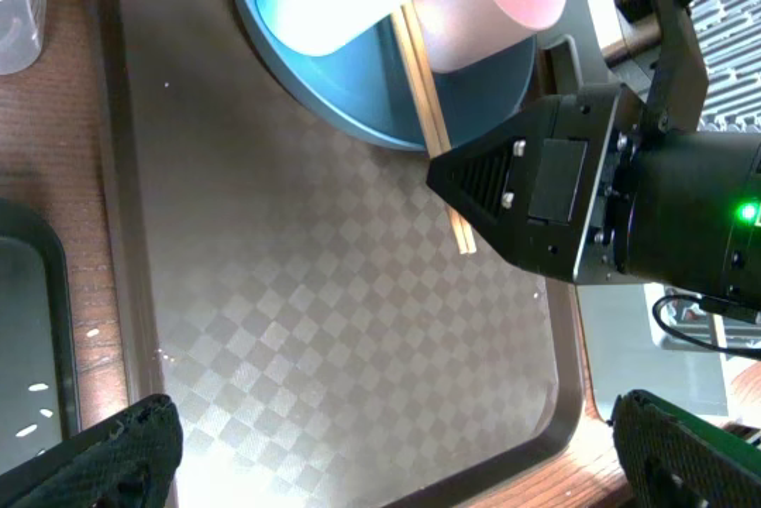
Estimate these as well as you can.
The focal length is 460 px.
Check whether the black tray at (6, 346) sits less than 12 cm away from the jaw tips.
no
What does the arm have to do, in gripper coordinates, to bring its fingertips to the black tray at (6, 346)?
left 15.8 cm, down 4.3 cm and forward 7.9 cm
